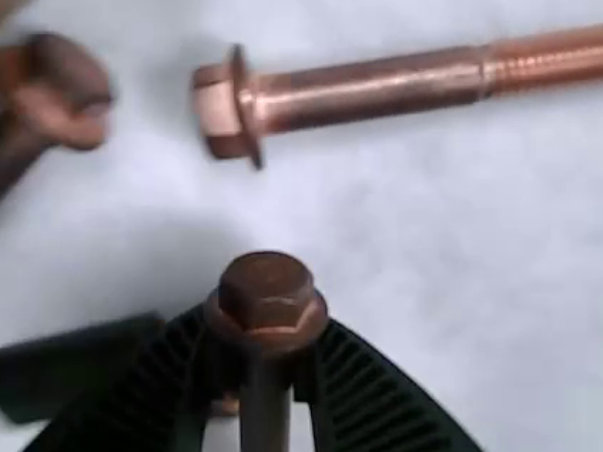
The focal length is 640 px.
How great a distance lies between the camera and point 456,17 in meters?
0.110

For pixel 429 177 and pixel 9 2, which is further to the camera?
pixel 429 177

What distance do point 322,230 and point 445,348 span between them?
0.040 meters

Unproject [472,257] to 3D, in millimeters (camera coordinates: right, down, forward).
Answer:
(35, 6, 133)

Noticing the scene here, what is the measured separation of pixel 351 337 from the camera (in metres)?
0.117

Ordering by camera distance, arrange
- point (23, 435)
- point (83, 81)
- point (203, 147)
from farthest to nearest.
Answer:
point (23, 435)
point (203, 147)
point (83, 81)

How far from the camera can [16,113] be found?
0.103 m

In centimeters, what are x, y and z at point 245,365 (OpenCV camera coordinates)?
(-1.0, 2.5, 11.4)

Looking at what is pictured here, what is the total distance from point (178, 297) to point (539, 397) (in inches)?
3.34

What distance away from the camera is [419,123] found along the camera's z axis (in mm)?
119

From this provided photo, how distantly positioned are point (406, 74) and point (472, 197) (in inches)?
1.32

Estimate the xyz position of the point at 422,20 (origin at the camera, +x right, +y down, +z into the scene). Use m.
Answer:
(0.021, -0.035, 0.111)

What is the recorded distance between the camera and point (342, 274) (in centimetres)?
13.5

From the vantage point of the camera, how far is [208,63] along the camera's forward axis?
4.48 inches

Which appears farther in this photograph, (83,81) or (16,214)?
(16,214)

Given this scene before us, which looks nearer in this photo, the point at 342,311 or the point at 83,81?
the point at 83,81

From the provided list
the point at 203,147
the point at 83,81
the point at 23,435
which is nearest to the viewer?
the point at 83,81

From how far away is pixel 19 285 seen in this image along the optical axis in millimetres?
135

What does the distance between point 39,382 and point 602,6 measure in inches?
5.00

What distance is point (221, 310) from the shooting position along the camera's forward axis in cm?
11.4

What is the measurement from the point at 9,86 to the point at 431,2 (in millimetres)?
70

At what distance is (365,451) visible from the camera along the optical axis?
0.091m
